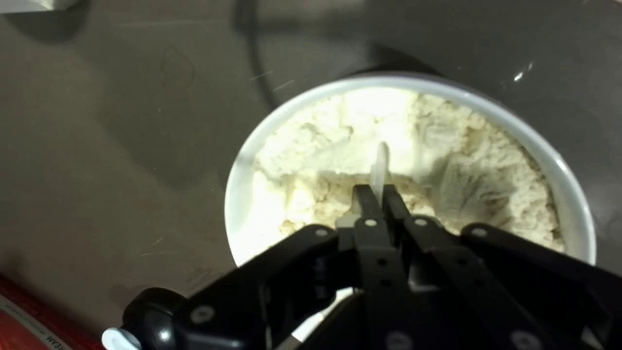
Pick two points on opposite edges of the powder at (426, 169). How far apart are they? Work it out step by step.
Physical size ~ 12.5 cm
Opposite edges: (254, 171), (538, 168)
Size in pixels = sqrt((538 - 254)**2 + (171 - 168)**2) = 284 px
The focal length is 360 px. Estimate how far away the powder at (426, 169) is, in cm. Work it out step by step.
Distance = focal length * physical size / size in pixels = 360 * 12.5 / 284 = 15.8 cm
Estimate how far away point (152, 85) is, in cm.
25.0
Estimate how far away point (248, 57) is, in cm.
22.0
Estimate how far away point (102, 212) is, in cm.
32.4
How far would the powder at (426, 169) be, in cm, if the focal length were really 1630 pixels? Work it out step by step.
Distance = focal length * physical size / size in pixels = 1630 * 12.5 / 284 = 71.7 cm
